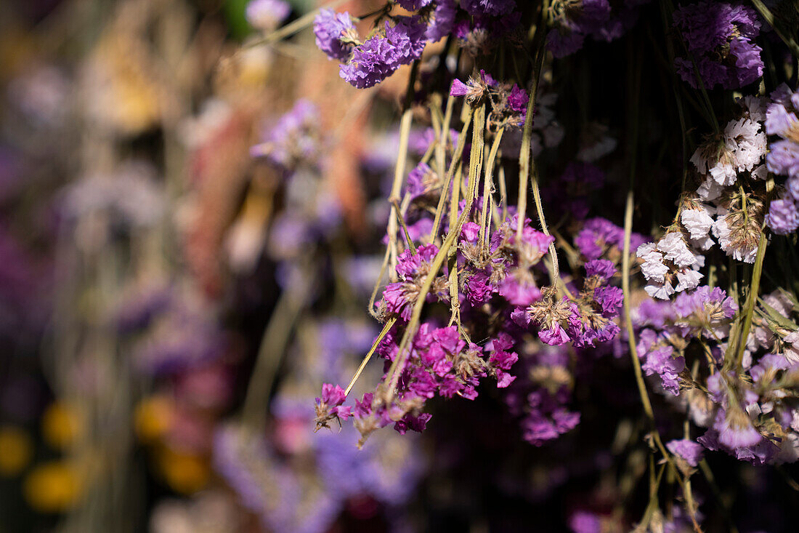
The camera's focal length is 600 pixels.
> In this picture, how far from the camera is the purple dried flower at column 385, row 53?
22.7cm
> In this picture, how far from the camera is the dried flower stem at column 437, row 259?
20.5cm
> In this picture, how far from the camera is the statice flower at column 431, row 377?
20.3cm
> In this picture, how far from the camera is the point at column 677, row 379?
23.0cm
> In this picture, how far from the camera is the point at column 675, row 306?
22.9cm
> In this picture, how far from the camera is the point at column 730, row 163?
21.5cm
